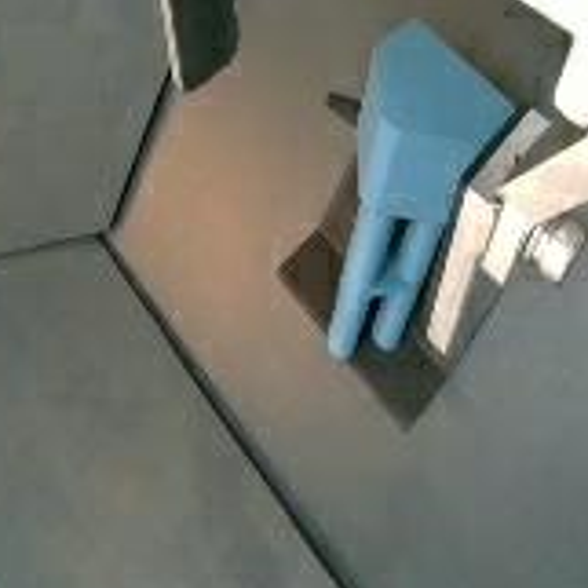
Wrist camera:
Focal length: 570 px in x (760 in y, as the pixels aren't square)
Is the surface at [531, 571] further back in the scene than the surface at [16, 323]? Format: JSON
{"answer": false}

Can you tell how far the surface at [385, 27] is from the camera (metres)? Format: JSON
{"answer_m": 0.381}

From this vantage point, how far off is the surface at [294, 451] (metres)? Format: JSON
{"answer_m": 0.447}

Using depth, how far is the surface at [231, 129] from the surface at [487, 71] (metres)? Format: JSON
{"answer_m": 0.197}

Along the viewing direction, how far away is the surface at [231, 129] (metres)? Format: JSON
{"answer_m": 0.452}

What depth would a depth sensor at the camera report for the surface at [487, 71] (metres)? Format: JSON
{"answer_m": 0.351}

